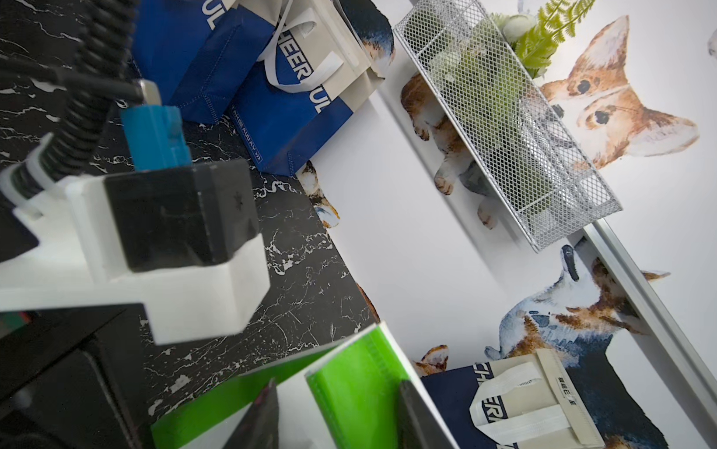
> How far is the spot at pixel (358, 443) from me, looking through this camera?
8.4 cm
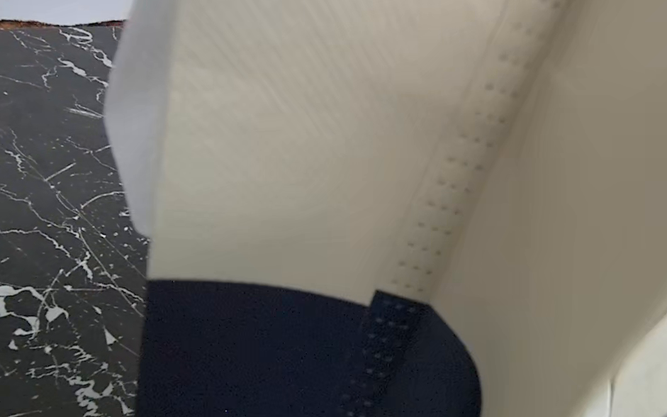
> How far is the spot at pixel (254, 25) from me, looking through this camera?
6.7 cm
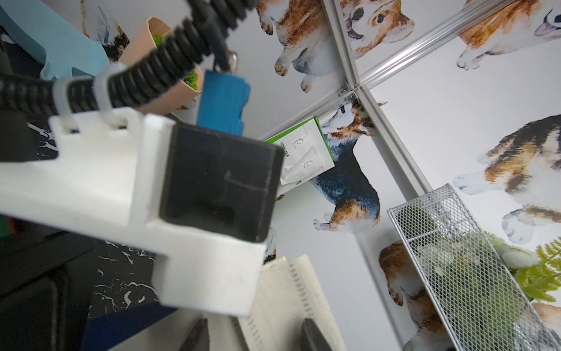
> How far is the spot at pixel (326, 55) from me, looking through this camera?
66.2 cm
